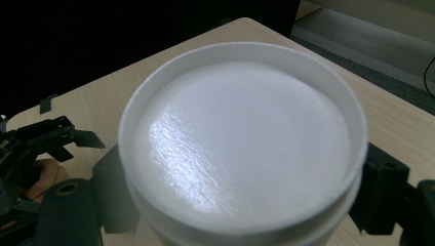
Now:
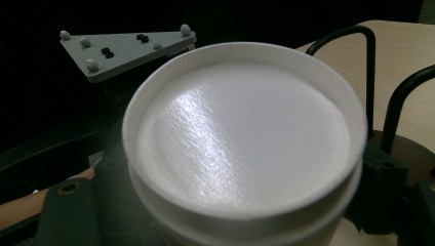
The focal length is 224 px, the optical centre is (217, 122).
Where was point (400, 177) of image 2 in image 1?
on the gripper
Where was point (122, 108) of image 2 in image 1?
moved
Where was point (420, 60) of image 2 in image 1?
hidden
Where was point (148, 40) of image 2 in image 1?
moved
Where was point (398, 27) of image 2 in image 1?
[260, 33]
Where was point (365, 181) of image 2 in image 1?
on the gripper
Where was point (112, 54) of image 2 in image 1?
moved
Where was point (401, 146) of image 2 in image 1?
hidden
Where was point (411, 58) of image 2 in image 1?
hidden
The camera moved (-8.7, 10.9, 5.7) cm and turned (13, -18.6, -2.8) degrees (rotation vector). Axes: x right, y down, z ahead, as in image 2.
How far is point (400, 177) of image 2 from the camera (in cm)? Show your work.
Match in image 1: it moves with the camera, so can't triangulate
Depth: about 6.6 cm
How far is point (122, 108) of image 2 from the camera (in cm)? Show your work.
Match in image 1: it moved, so can't triangulate
Depth: about 13.7 cm
